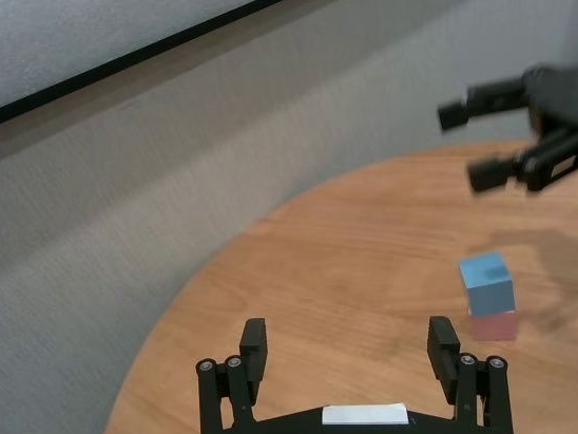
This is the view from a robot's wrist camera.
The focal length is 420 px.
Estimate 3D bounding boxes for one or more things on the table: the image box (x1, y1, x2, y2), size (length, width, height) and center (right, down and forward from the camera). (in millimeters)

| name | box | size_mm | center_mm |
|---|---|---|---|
| red cube | [470, 312, 518, 341] | [31, 3, 26] | [149, 82, 290] |

